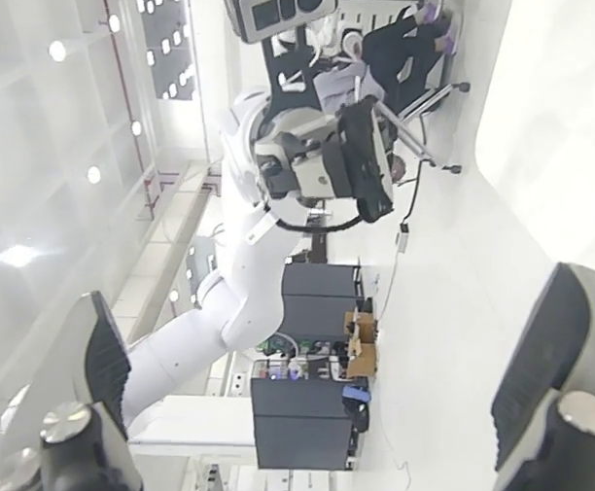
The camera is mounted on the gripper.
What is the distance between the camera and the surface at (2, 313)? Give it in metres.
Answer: Roughly 5.262 metres.
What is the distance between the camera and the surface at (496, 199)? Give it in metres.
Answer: Roughly 2.077 metres.
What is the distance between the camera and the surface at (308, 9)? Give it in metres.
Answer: Roughly 0.269 metres.
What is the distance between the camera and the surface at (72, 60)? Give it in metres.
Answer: Roughly 6.175 metres.
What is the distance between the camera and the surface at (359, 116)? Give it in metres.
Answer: Roughly 0.227 metres.
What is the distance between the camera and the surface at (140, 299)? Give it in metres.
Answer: Roughly 6.657 metres.
